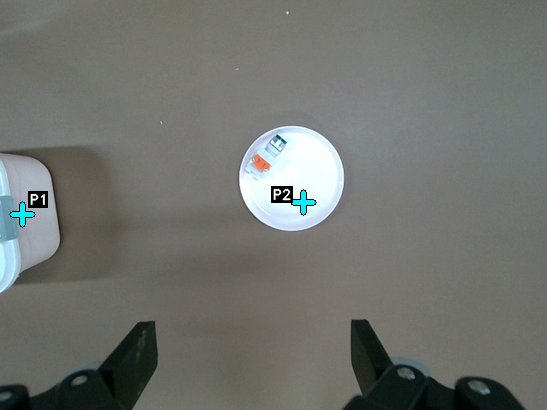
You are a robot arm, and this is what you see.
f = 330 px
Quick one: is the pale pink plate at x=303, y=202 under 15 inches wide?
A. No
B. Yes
B

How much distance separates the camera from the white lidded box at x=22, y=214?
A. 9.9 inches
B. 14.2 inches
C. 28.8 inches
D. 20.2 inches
D

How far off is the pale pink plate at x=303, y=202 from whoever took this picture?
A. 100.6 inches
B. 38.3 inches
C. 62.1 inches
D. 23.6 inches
D

